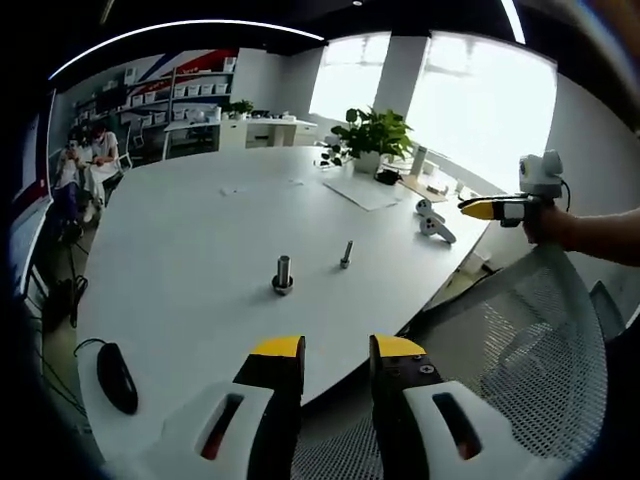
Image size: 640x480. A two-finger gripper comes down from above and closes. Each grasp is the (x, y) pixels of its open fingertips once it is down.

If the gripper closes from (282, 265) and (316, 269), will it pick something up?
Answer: No

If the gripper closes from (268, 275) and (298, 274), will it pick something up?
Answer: Yes

